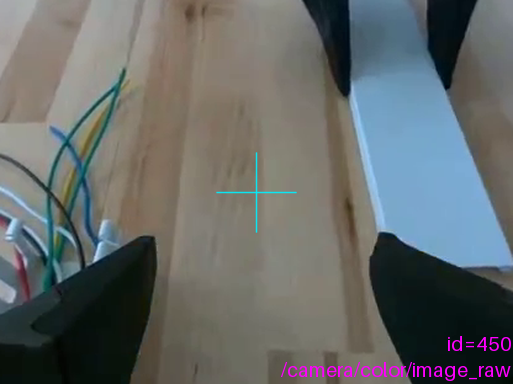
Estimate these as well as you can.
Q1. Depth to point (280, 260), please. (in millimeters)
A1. I'd estimate 184 millimeters.

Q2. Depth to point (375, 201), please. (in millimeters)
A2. 197 millimeters from the camera.

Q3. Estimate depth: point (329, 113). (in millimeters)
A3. 232 millimeters, roughly.

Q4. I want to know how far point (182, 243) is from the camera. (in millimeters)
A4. Estimated at 188 millimeters.

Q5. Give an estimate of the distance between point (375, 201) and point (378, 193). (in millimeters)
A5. I get 5 millimeters.

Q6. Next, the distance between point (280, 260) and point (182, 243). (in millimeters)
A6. 47 millimeters or so.

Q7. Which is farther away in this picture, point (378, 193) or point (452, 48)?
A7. My answer is point (452, 48).

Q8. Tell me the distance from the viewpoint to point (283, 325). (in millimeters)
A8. About 169 millimeters from the camera.

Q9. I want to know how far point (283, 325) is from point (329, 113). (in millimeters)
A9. Roughly 122 millimeters in a straight line.

